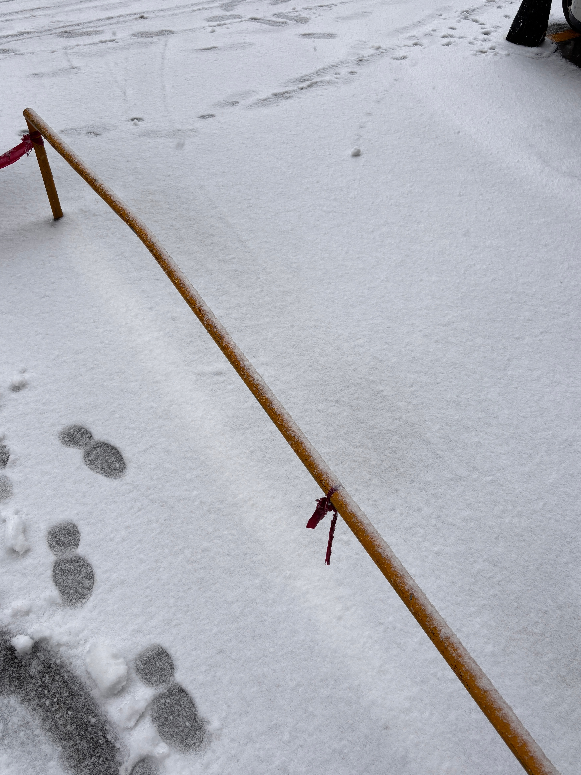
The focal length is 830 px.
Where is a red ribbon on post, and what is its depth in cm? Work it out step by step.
Pixel: (321, 515)
Opposite edges: (327, 564), (331, 487)
Apparent size = √((331 - 327)² + (564 - 487)²) = 77 px
True size ≈ 16.0 cm
Distance from the camera = focal length · true size / apparent size = 830 · 16.0 / 77 = 172.5 cm
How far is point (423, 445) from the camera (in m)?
2.38
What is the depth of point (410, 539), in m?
2.14
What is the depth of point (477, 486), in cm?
228.0
